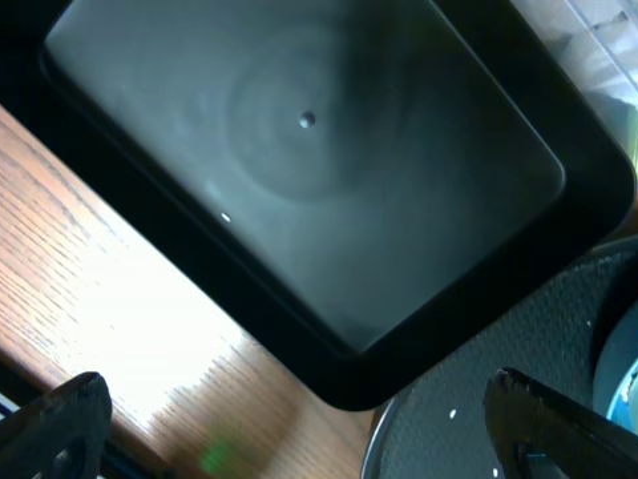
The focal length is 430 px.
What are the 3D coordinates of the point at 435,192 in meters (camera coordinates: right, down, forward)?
(0.063, -0.026, 0.240)

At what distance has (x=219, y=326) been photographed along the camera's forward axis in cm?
26.7

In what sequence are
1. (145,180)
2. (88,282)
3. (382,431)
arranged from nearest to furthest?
(145,180)
(88,282)
(382,431)

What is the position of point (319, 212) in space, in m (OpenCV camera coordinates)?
(0.000, -0.015, 0.243)

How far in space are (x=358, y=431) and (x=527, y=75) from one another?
23.5 cm

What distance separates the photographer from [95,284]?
258mm

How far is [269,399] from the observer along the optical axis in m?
0.28

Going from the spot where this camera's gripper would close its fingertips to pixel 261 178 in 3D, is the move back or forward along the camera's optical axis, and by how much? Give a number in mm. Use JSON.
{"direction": "forward", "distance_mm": 142}

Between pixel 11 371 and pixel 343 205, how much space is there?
24.4cm

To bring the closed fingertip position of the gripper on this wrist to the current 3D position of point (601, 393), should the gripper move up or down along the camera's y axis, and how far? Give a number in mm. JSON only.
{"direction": "down", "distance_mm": 48}

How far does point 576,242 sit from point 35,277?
0.31 metres

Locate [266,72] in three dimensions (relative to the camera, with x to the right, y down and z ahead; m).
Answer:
(-0.027, -0.086, 0.221)

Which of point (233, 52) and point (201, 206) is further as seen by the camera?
point (201, 206)

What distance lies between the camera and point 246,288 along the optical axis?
0.815 ft

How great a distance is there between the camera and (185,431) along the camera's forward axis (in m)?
0.29

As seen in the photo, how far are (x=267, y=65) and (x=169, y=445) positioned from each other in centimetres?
25.6

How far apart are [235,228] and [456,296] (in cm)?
13.3

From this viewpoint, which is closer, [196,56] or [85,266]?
[196,56]

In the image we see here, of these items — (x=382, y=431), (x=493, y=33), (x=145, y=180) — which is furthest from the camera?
(x=382, y=431)

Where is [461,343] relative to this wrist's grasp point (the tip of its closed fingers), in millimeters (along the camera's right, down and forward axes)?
(82, 22, 139)

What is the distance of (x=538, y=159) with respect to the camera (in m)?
0.23

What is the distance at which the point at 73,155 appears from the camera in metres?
0.21

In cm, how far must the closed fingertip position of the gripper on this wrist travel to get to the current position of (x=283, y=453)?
23.2

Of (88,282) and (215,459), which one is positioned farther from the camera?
(215,459)

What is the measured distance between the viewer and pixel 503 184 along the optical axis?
23.9 cm

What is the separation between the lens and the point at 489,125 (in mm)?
230

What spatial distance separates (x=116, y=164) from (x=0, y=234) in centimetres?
9.1
